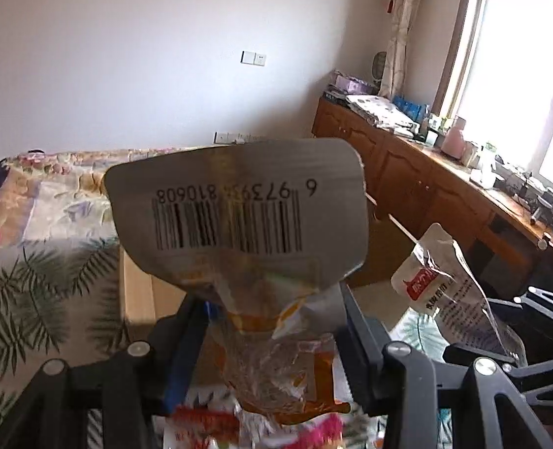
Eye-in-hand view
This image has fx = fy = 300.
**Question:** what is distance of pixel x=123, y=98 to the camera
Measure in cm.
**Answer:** 164.9

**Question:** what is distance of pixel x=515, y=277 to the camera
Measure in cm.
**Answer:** 97.3

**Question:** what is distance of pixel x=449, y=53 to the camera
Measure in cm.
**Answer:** 148.4

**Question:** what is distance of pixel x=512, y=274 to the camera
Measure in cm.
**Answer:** 98.8

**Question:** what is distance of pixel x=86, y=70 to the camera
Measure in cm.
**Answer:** 142.8

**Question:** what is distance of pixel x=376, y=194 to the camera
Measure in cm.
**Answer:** 176.5

